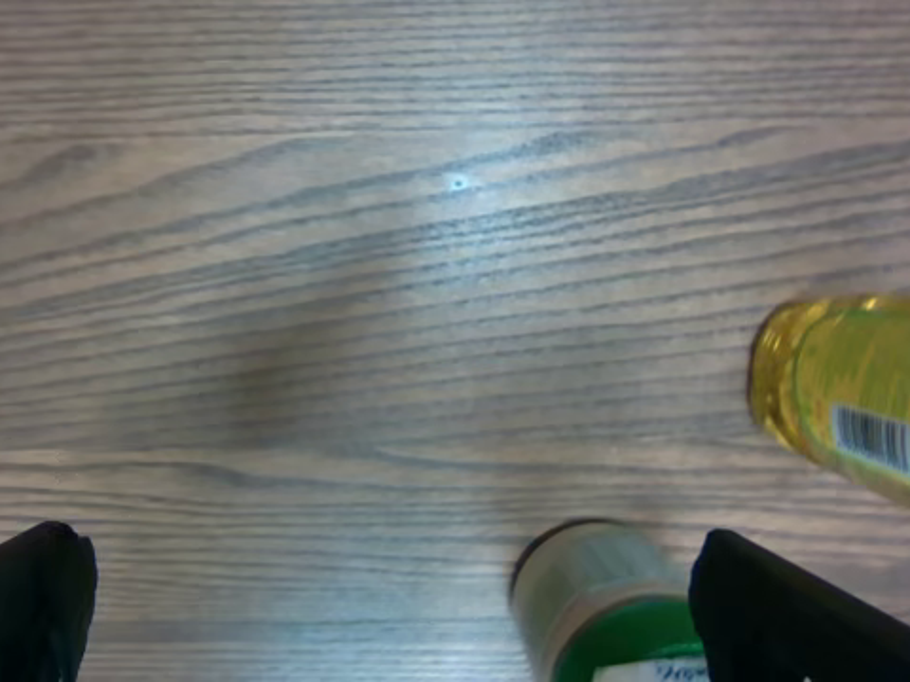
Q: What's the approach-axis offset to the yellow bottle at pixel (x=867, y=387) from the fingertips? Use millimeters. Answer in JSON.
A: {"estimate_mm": 88}
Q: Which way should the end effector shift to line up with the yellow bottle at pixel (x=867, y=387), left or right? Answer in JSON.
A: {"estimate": "right"}
